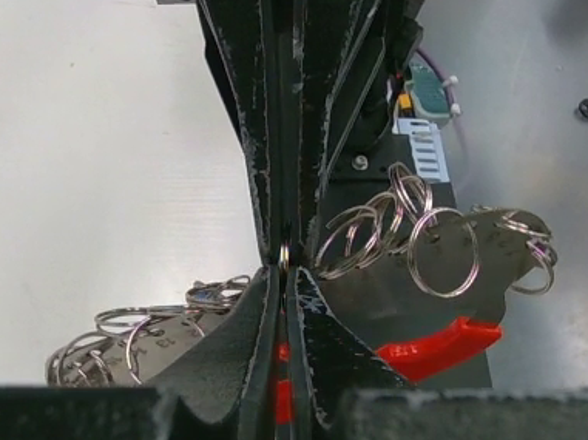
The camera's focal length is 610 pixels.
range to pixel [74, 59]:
57 centimeters.
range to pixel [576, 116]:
60 centimeters.
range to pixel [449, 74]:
61 centimeters.
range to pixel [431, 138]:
57 centimeters.
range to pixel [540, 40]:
65 centimeters.
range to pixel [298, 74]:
13 centimeters.
